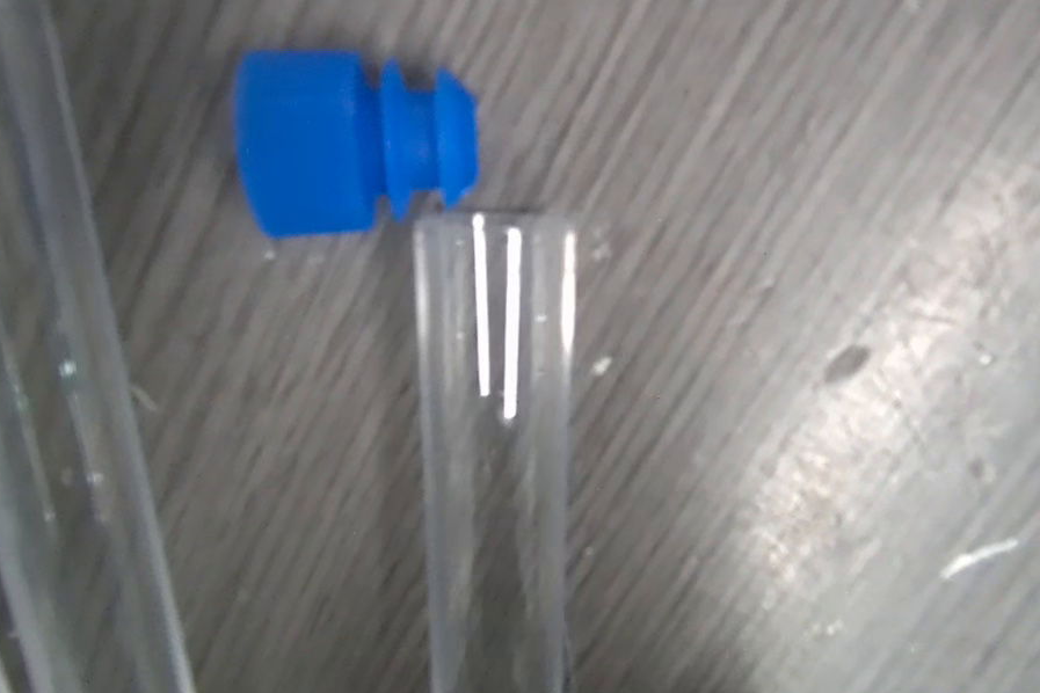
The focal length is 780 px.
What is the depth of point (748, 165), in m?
0.081
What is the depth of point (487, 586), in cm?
9.2
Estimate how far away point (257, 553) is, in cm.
9.1
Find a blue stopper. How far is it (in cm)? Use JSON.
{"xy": [339, 140], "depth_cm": 6.8}
